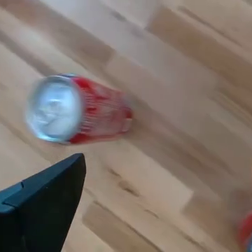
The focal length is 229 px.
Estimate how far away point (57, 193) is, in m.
0.079
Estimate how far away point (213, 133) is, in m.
0.283
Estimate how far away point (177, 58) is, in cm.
29.2
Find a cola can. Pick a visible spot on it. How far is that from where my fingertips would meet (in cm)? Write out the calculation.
Where the fingertips would meet: at (176, 165), depth ≈ 10.9 cm
Cola can: at (76, 108), depth ≈ 18.7 cm
Ahead = object depth - fingertip depth = 18.7 - 10.9 = 7.8 cm
Right of the fingertips ≈ -7.4 cm
Down from the fingertips ≈ -3.3 cm
Total distance = √(ahead² + right² + down²) = √(7.8² + (-7.4)² + (-3.3)²) = 11.2 cm
